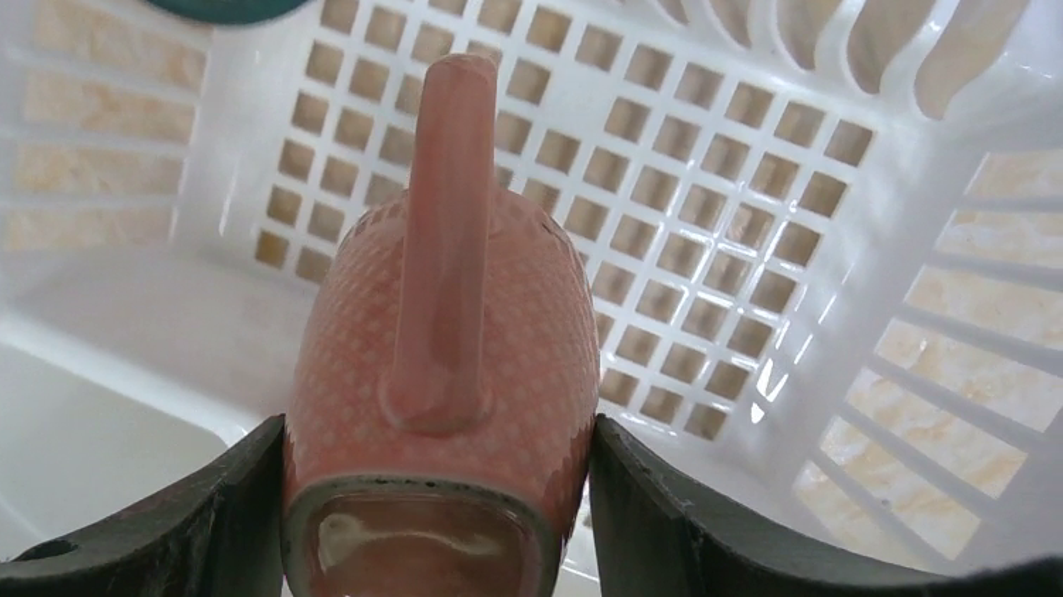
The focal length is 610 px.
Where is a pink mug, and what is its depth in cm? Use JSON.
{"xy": [443, 392], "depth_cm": 10.0}
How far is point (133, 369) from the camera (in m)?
0.186
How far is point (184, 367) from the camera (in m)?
0.192
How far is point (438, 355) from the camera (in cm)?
10.0
